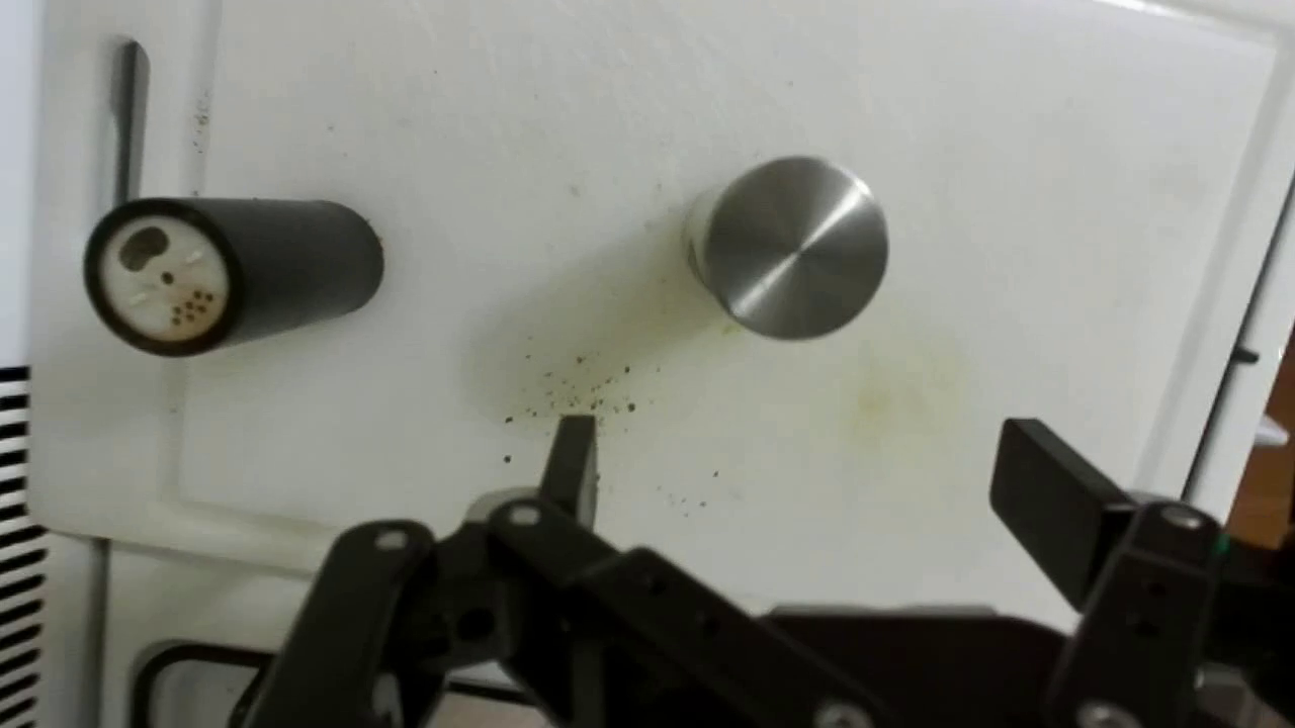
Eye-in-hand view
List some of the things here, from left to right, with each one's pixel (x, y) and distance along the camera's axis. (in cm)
- black pepper shaker: [169, 277]; 17.4 cm
- silver metal cylinder: [791, 248]; 17.3 cm
- white cutting board: [1082, 199]; 27.2 cm

